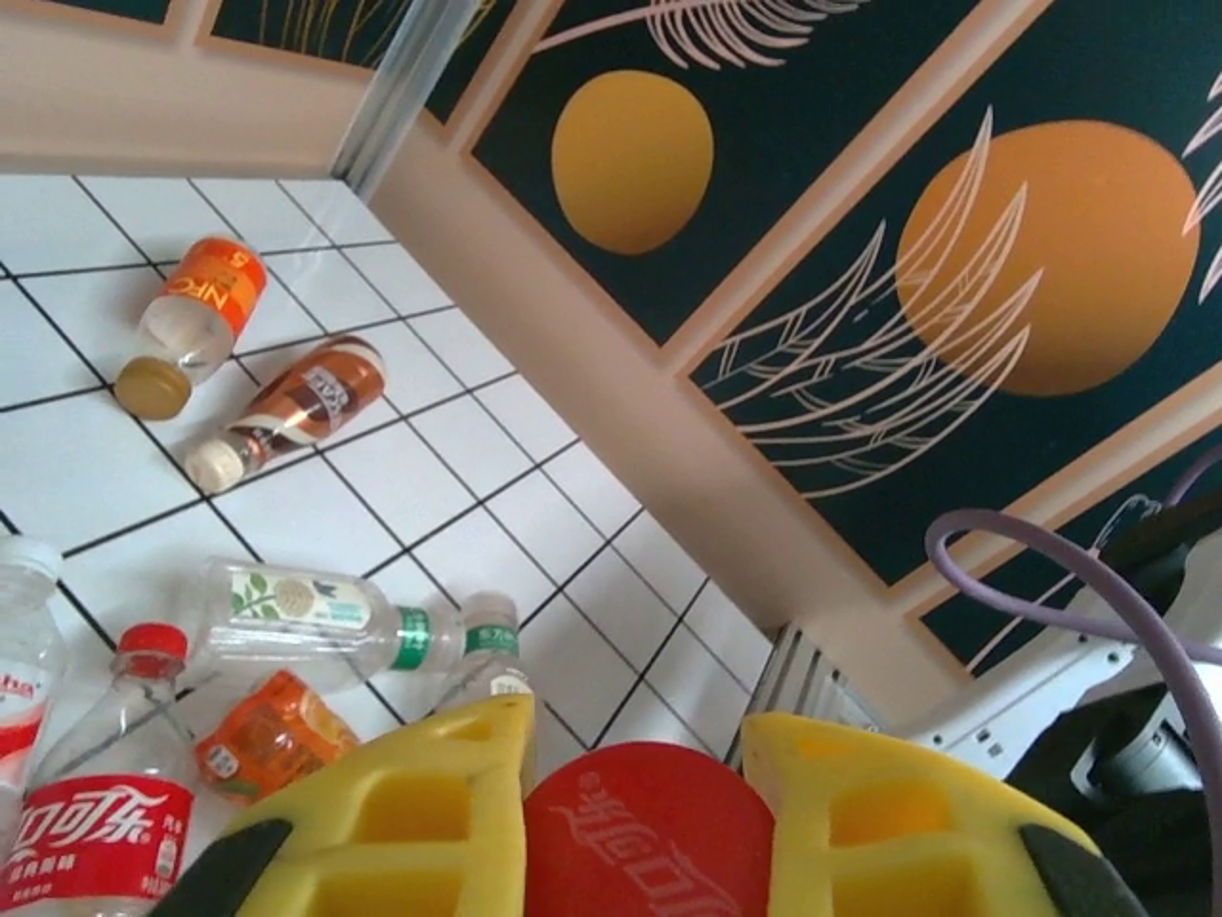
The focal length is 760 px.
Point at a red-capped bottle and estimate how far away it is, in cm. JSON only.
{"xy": [100, 841], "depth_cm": 28.8}
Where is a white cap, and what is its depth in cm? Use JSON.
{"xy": [214, 463], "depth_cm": 47.0}
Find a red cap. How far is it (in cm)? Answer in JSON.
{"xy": [142, 639], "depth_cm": 36.4}
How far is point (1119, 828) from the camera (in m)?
0.247
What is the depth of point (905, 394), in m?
0.726
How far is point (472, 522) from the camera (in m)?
0.626
